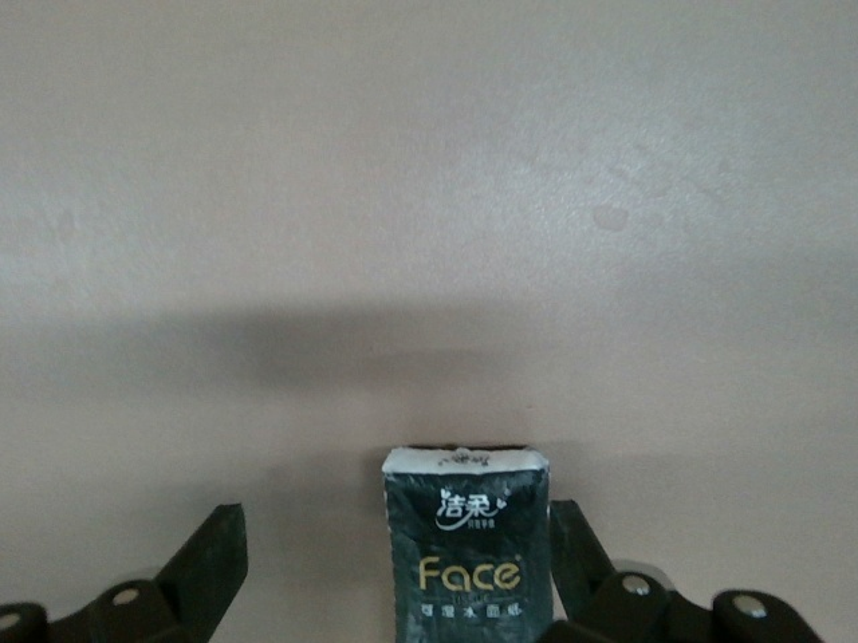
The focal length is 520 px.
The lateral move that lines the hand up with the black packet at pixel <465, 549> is 0.021 m right.
